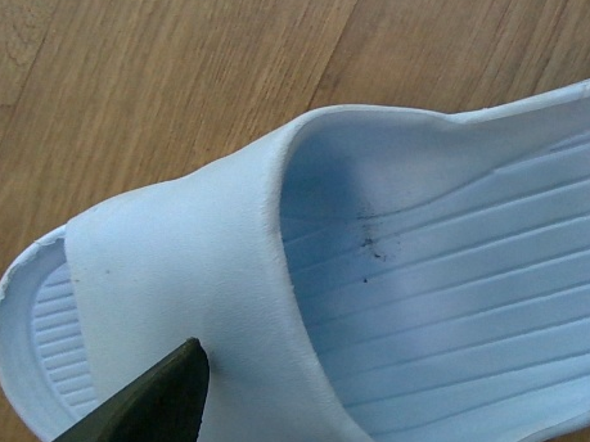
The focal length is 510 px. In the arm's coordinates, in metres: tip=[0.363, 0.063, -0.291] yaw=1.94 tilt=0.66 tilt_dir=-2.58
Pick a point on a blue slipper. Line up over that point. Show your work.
Blue slipper: pixel (468, 280)
Where the gripper would land: (414, 342)
Offset right in the image ≈ 0.014 m
Offset up in the image ≈ 0.017 m
Image right, in the arm's axes = (cos(yaw), sin(yaw)) = (cos(1.94), sin(1.94)) = (-0.361, 0.933)
Image up, in the arm's axes = (-sin(yaw), cos(yaw)) = (-0.933, -0.361)
Move = offset right × image right + offset up × image up = 0.014 × (-0.361, 0.933) + 0.017 × (-0.933, -0.361) = (-0.021, 0.007) m
Target = tip + move = (0.363, 0.063) + (-0.021, 0.007) = (0.342, 0.070) m
Length of the move = √((-0.021)² + 0.007²) = 0.022 m
Lined up before moving (within 0.02 m)? 0.022 ≥ 0.02, so no
